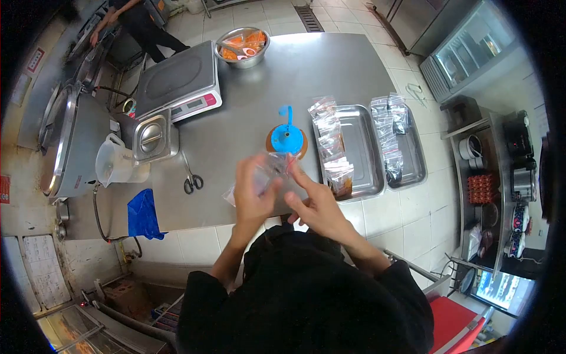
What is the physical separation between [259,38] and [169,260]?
5.876ft

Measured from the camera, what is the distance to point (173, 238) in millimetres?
1318

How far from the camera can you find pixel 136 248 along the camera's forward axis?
4.271ft

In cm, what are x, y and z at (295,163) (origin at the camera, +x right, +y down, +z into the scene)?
(3.0, -2.4, 28.8)

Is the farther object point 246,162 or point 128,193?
point 128,193

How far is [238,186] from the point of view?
29.4 centimetres

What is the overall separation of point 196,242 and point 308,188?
1.406 meters

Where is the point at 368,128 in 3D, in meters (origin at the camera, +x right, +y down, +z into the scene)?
(0.297, -0.160, 0.517)

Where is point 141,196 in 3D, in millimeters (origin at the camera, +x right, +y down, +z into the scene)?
(-566, 76, 607)

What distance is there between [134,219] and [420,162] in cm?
114.7

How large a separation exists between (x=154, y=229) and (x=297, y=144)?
644 mm

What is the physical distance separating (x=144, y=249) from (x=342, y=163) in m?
1.818

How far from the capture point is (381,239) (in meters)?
1.305

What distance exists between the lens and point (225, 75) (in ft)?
1.948

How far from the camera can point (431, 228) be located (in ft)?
4.139

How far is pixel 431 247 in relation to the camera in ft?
4.064

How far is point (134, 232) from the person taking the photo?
59.4cm

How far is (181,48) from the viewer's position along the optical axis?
135.6cm

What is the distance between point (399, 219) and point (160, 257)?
87.05 inches
